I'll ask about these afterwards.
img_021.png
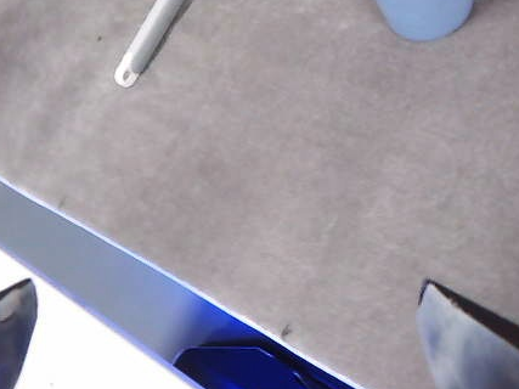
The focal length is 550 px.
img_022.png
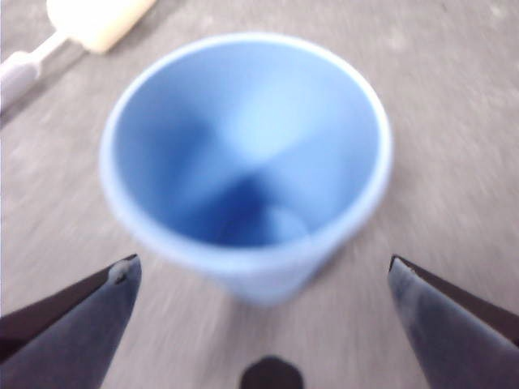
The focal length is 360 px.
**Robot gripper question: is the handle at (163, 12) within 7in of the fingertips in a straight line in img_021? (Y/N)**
N

